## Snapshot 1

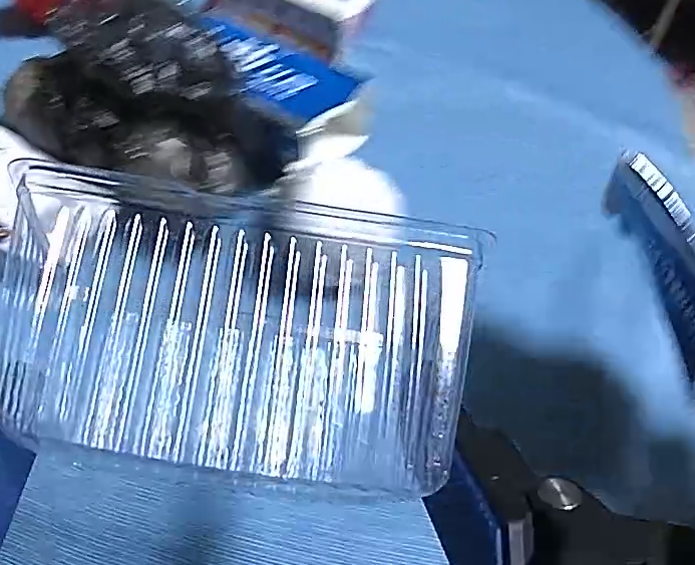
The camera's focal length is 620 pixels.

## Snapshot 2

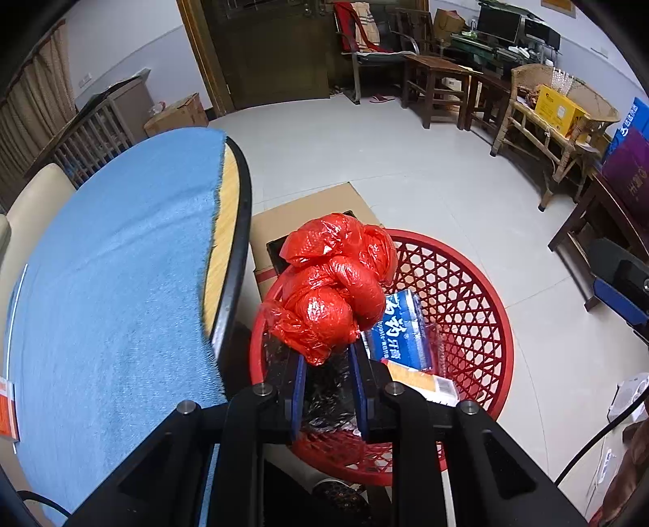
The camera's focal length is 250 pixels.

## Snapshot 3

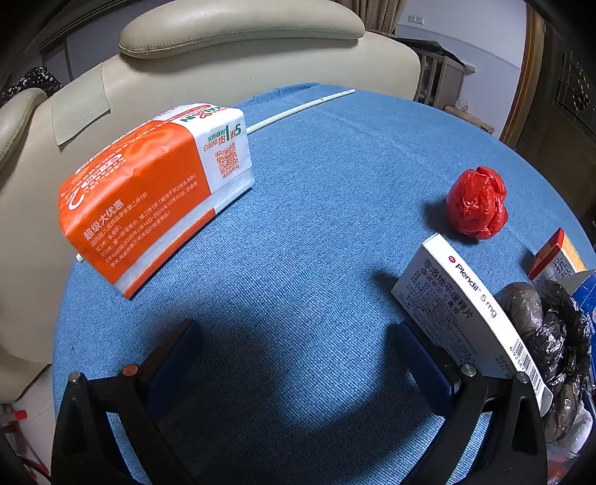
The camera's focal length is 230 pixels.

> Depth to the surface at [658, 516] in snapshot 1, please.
roughly 21.9 cm
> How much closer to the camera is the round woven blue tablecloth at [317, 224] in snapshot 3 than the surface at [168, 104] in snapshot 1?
4.5 cm
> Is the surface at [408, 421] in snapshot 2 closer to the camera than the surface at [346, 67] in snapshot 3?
yes
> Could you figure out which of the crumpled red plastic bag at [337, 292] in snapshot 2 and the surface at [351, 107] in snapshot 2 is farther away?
the surface at [351, 107] in snapshot 2
